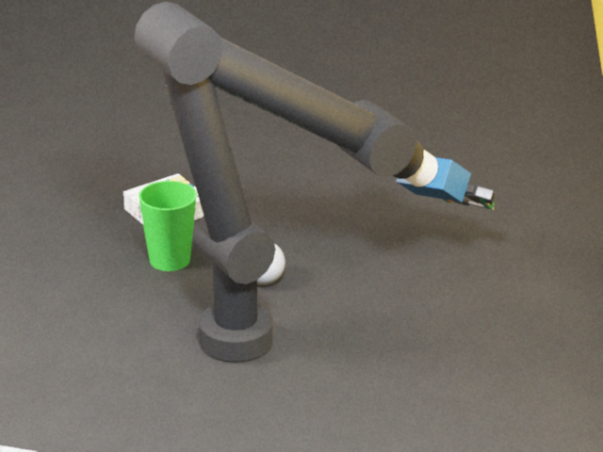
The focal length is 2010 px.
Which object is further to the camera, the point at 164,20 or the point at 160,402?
the point at 160,402

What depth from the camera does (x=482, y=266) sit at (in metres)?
2.544

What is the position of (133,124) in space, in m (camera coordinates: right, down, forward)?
(-0.239, -0.144, 2.862)

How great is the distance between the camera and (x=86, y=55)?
120.11 inches

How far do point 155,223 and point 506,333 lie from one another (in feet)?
1.485

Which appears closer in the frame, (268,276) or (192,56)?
(192,56)

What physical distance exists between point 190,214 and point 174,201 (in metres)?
0.054

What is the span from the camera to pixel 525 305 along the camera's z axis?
2467 mm

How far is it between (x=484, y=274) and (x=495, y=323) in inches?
4.32

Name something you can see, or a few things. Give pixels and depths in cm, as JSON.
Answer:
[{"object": "cup", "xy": [168, 222], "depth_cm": 248.5}]

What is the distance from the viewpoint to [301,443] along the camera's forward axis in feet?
7.311

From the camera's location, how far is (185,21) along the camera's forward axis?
2.120m

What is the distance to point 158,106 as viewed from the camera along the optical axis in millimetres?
2908

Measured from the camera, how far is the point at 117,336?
240.7cm

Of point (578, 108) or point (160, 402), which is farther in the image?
point (578, 108)

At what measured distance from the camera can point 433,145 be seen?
2812 millimetres

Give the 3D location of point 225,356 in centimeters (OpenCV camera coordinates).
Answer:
(-8.9, 15.3, 235.5)

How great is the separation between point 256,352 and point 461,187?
32.3 cm
